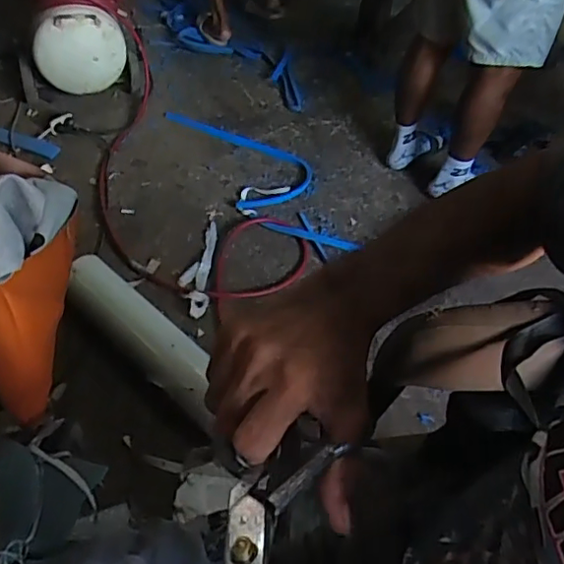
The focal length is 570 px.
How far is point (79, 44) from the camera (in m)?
1.64
